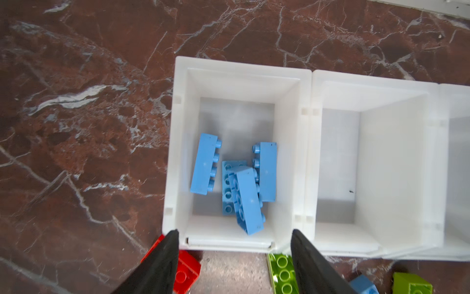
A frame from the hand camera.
If this photo were printed on thin paper and held up to a light, would the green lego @ [283, 281] look to the right or left of the blue lego @ [204, 170] when seen from the back?

left

If a text caption were centered exactly between the red lego @ [188, 271] and the green lego @ [283, 281], on which side of the caption would the red lego @ [188, 271] be: right or left?

left

